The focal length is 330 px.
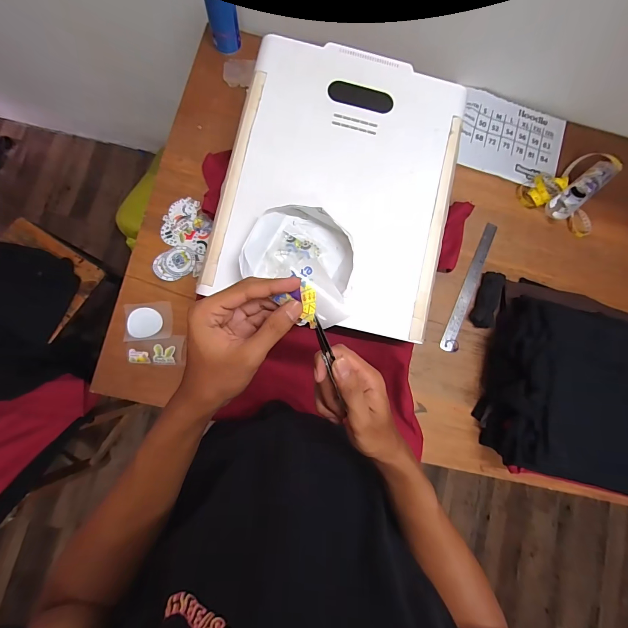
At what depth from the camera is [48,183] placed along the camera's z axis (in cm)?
155.0

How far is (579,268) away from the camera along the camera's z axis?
798 millimetres

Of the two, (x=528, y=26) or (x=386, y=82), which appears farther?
(x=528, y=26)

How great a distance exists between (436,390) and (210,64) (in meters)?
0.935

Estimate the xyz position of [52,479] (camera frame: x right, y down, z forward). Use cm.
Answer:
(-95.3, 60.2, 119.5)

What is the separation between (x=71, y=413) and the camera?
0.906m

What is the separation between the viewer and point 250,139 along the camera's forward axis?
58.1cm

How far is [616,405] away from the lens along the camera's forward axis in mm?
803

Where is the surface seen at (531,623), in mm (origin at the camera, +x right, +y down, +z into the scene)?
(977, 1387, 1471)

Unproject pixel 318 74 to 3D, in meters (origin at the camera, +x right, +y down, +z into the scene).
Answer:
(0.007, -0.441, 0.602)

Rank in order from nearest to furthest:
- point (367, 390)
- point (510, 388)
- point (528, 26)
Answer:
1. point (367, 390)
2. point (510, 388)
3. point (528, 26)

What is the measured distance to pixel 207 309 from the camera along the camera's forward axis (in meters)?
0.283

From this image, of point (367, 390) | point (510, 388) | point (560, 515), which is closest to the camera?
point (367, 390)

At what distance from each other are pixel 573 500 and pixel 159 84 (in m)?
2.773

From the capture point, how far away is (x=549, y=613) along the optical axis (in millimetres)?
1491

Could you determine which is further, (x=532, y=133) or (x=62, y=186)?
(x=62, y=186)

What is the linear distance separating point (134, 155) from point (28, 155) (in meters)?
0.483

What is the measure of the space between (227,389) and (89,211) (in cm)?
172.0

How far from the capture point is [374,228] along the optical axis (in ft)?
1.954

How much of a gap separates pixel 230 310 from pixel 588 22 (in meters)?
1.024

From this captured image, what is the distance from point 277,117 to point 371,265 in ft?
1.033

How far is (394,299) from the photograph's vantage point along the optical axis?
578 millimetres
